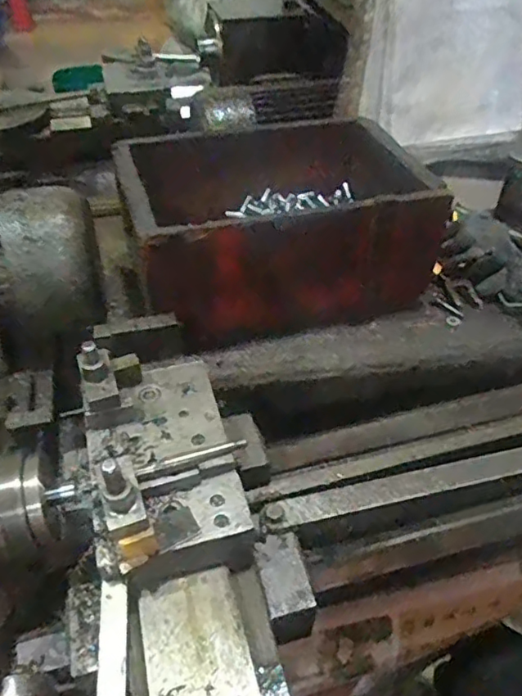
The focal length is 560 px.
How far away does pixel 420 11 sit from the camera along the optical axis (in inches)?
32.32

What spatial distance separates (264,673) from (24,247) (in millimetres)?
476

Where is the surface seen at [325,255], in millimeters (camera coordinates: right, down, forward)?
(75, -108, 653)

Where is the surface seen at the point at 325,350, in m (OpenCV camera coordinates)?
(0.079, 0.003, 0.683)

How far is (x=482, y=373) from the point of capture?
68.1 centimetres

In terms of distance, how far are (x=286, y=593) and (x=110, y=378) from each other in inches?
8.76

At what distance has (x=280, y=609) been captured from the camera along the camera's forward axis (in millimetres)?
424

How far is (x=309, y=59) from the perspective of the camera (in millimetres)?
1299

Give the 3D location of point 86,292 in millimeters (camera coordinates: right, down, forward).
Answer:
(-200, -63, 639)

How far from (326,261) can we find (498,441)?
27.3 centimetres

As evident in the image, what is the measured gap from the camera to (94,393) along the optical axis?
0.460 meters

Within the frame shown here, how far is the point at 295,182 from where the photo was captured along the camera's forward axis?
2.773 feet

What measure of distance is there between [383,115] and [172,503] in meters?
0.668

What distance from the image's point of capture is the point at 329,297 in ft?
2.301

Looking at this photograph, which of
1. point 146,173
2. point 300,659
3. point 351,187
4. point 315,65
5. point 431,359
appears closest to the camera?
point 300,659

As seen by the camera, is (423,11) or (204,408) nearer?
(204,408)

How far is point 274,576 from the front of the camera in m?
0.442

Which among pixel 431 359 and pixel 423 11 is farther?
pixel 423 11

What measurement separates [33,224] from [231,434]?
319 mm

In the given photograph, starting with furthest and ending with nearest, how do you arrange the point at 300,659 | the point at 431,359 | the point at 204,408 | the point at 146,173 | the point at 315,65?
the point at 315,65
the point at 146,173
the point at 431,359
the point at 300,659
the point at 204,408

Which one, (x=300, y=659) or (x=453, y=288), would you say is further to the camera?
(x=453, y=288)

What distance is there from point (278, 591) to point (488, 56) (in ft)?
2.671

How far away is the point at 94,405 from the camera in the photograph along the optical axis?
1.516 feet
